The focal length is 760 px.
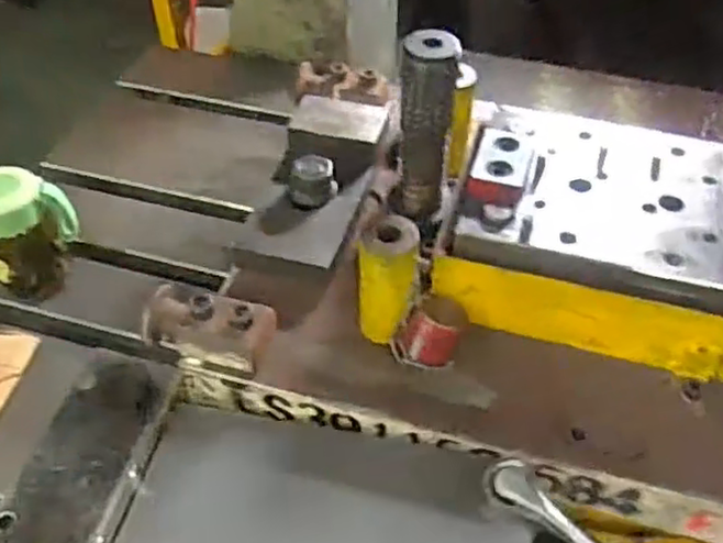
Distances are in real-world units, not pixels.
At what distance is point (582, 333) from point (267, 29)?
67.4cm

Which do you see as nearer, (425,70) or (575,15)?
(425,70)

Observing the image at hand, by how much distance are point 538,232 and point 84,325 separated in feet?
1.430

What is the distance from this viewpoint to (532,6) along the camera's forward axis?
6.405 ft

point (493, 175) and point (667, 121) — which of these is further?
point (667, 121)

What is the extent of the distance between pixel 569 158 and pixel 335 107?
8.73 inches

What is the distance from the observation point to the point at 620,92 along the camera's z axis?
1.385 meters

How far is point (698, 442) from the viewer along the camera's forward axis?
52.0 centimetres

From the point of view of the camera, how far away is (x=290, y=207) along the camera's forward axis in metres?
0.646

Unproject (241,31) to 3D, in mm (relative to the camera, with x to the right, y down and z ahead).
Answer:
(-167, -333, 1059)

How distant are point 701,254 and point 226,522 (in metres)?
0.363

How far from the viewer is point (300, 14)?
3.321ft

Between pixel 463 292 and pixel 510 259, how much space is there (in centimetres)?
4.7

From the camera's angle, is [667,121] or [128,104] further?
[667,121]

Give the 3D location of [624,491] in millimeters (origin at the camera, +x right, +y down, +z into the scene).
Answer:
(171, 144, 498)

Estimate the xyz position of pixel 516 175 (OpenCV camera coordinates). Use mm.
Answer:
(113, -70, 556)

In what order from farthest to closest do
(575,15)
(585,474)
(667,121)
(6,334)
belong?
(575,15) > (667,121) > (6,334) > (585,474)

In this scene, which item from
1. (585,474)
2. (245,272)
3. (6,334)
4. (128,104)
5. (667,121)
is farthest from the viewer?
(667,121)

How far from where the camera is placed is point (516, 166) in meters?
0.560

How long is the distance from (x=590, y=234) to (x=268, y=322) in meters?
0.234

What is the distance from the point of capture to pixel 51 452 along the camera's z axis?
19.73 inches

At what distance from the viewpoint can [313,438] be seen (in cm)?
53.1

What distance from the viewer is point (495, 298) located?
1.817 ft
